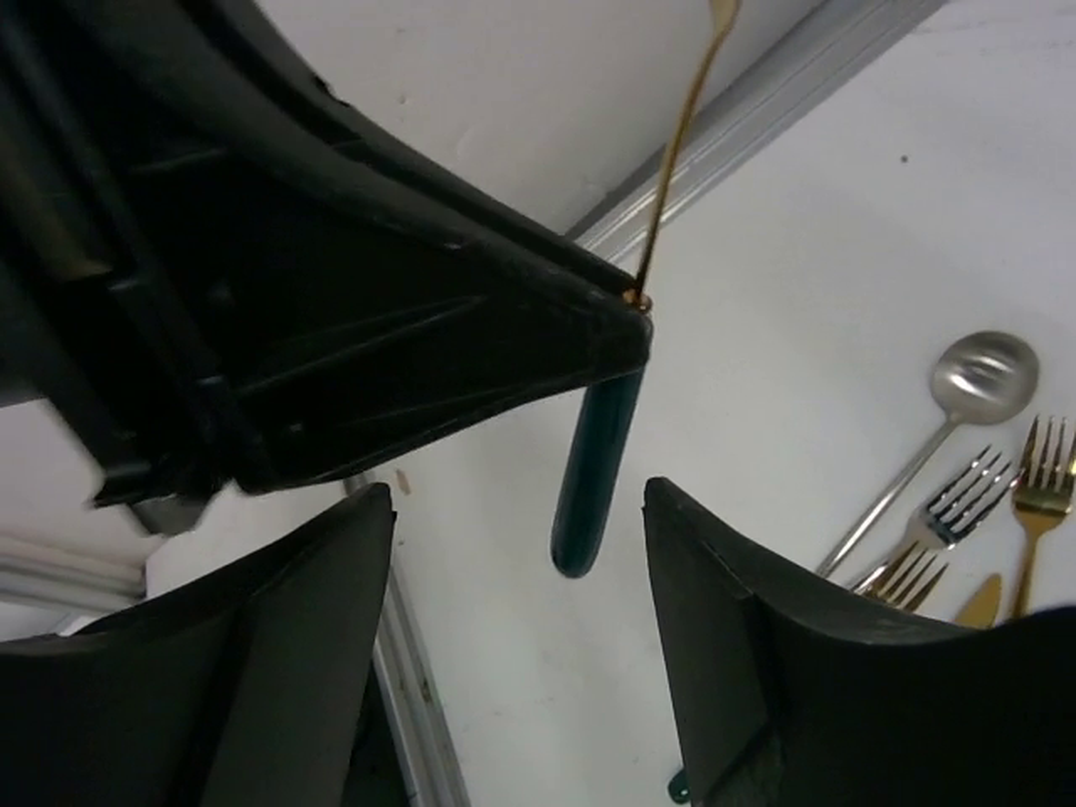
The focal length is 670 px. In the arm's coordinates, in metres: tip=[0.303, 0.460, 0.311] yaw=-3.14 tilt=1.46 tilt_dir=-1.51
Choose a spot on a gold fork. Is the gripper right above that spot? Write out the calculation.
Gold fork: at (1044, 488)
Going straight down, the gripper lands at: (571, 533)
Offset right in the image ~ 0.144 m
Offset up in the image ~ 0.080 m
Image right, in the arm's axes = (cos(yaw), sin(yaw)) = (cos(-3.14), sin(-3.14)) = (-1.000, -0.002)
Image up, in the arm's axes = (-sin(yaw), cos(yaw)) = (0.002, -1.000)
Move = offset right * image right + offset up * image up = 0.144 * (-1.000, -0.002) + 0.080 * (0.002, -1.000) = (-0.144, -0.080) m
Target = tip + move = (0.303, 0.460) + (-0.144, -0.080) = (0.159, 0.380) m
Distance to move = sqrt((-0.144)**2 + (-0.080)**2) = 0.165 m
Lined up (within 0.02 m)? 0.165 >= 0.02, so no
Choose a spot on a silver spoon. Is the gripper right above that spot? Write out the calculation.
Silver spoon: at (984, 379)
Going straight down, the gripper lands at: (571, 533)
Offset right in the image ~ 0.137 m
Offset up in the image ~ 0.140 m
Image right, in the arm's axes = (cos(yaw), sin(yaw)) = (cos(-3.14), sin(-3.14)) = (-1.000, -0.002)
Image up, in the arm's axes = (-sin(yaw), cos(yaw)) = (0.002, -1.000)
Move = offset right * image right + offset up * image up = 0.137 * (-1.000, -0.002) + 0.140 * (0.002, -1.000) = (-0.137, -0.140) m
Target = tip + move = (0.303, 0.460) + (-0.137, -0.140) = (0.166, 0.320) m
Distance to move = sqrt((-0.137)**2 + (-0.140)**2) = 0.196 m
Lined up (within 0.02 m)? 0.196 >= 0.02, so no
